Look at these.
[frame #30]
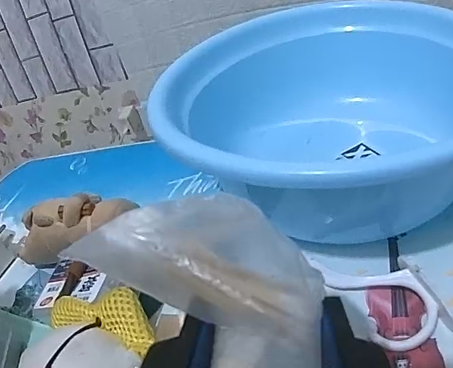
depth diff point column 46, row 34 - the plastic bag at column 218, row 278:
0.746 meters.
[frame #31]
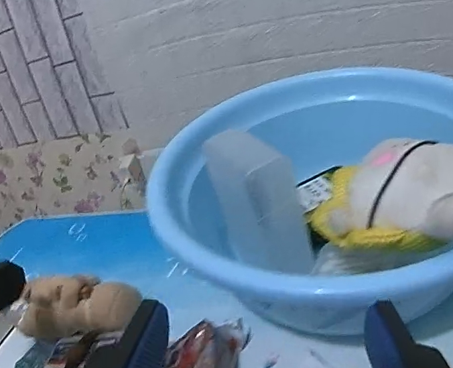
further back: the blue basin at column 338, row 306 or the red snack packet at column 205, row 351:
The red snack packet.
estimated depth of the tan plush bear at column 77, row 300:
0.268 meters.
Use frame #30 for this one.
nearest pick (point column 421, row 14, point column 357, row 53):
Point column 421, row 14.
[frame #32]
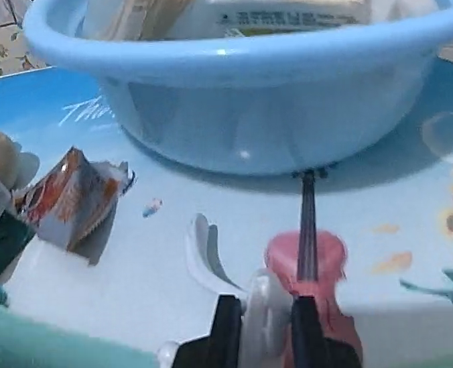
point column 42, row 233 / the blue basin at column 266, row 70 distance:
0.129 meters.
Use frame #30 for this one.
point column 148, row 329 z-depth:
0.178 meters.
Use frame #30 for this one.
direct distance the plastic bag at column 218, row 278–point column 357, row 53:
0.303 meters.
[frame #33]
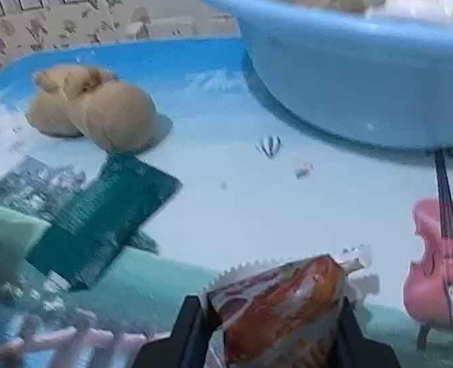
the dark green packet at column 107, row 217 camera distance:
0.207 meters.
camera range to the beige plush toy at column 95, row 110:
0.232 meters.
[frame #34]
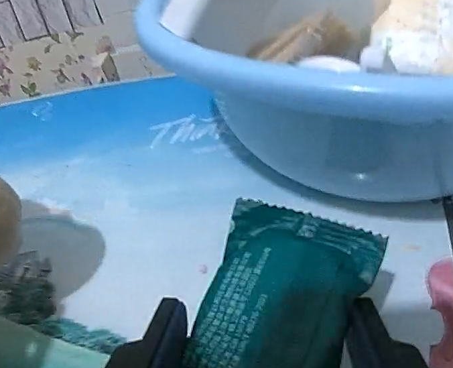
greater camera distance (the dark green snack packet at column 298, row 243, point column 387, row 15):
Point column 387, row 15.
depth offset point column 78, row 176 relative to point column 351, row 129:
0.125 meters.
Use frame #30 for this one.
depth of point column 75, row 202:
0.280 meters.
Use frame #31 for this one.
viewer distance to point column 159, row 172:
0.273 meters.
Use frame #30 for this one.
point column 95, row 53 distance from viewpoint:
0.866 meters.
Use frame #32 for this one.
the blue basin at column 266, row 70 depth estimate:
0.112 meters.
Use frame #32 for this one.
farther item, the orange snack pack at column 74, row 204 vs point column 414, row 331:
The orange snack pack at column 74, row 204.
